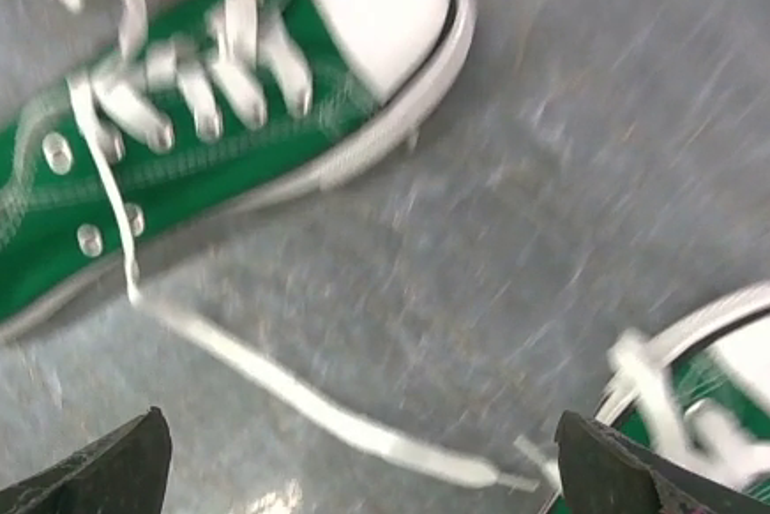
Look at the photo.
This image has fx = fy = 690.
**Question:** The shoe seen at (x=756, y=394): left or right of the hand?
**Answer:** right

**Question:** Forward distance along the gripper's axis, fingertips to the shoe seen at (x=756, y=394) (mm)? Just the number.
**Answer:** 66

